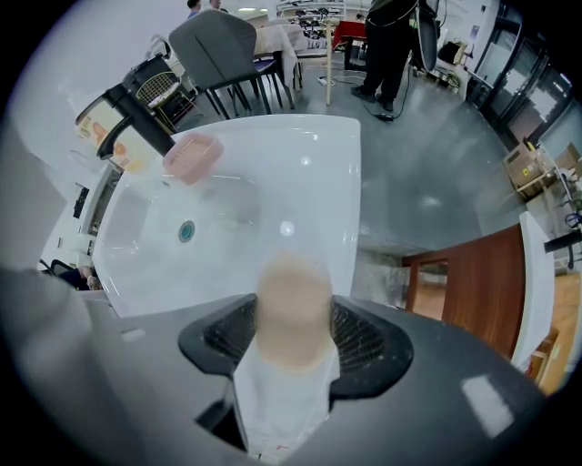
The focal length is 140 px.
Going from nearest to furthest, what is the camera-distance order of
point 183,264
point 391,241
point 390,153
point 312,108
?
point 183,264
point 391,241
point 390,153
point 312,108

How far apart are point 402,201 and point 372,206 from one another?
0.586 feet

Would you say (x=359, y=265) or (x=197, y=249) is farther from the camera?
(x=359, y=265)

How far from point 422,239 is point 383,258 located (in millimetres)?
300

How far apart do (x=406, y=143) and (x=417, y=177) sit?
299mm

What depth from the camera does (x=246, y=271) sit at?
237 millimetres

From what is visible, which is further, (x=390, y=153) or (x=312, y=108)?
(x=312, y=108)

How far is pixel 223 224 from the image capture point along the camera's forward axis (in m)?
0.271

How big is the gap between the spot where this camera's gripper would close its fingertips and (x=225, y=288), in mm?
194

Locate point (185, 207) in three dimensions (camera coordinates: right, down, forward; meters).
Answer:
(-0.283, -0.056, 0.302)

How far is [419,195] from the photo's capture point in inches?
23.18

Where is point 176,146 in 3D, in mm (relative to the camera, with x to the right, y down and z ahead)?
(-220, -154, 187)

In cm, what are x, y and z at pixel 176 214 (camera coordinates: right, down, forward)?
(-31.6, -4.0, 30.3)

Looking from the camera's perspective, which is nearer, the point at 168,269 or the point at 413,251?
the point at 168,269

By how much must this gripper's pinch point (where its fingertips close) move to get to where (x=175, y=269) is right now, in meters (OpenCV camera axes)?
(-0.278, 0.045, 0.156)

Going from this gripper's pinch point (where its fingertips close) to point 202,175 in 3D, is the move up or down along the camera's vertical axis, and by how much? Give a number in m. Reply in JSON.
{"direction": "up", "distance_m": 0.132}

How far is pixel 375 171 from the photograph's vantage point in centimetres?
66.3

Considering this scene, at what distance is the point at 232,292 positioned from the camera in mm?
234

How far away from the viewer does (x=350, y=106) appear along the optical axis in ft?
2.828

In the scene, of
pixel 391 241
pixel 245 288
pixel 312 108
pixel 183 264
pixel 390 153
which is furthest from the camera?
pixel 312 108

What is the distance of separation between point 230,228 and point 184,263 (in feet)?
0.500

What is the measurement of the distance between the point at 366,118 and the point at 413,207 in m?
0.754

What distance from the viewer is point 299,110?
0.902 metres

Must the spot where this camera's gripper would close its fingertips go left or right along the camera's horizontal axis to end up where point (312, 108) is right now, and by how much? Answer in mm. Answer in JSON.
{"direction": "right", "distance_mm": 153}

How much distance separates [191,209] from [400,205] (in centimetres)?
85.7

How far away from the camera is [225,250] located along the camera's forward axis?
257 mm

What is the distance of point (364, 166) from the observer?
0.683 metres
